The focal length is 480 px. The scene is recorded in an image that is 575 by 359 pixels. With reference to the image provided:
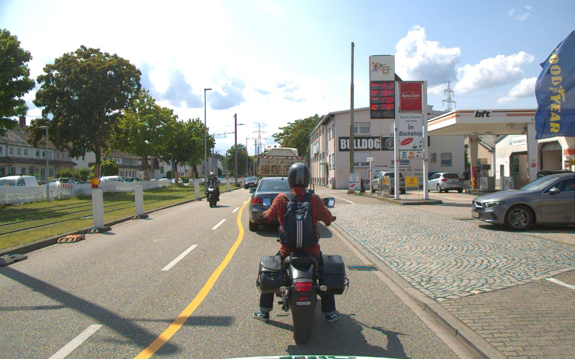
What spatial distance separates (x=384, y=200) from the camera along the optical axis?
83.9 feet

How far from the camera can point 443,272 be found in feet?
24.9

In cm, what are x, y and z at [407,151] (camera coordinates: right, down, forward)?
(611, -125, 2566)

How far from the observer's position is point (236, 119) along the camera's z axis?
229ft

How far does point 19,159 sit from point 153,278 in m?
64.3

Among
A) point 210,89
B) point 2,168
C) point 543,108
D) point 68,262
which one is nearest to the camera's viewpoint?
point 68,262

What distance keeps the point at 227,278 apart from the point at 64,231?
816 cm

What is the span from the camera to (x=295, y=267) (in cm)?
467

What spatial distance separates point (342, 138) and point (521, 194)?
37711 mm

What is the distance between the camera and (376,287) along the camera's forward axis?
22.5ft

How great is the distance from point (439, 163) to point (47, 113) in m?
43.5

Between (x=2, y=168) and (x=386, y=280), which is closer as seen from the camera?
(x=386, y=280)

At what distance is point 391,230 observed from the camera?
13.2 m

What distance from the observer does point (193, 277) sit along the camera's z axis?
737 cm

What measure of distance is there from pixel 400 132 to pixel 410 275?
1910 cm

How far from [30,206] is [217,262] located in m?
22.2

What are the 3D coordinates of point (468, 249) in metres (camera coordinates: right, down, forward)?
(3.43, 1.35, 9.39)

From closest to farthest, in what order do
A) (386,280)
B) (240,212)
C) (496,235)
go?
(386,280) < (496,235) < (240,212)

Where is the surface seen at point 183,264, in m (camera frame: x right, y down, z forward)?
(-1.92, 1.47, 8.50)

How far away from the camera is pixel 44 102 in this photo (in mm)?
38836

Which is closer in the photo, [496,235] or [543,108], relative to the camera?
[496,235]

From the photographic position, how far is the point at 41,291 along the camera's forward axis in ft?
22.1

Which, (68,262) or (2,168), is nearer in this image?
(68,262)
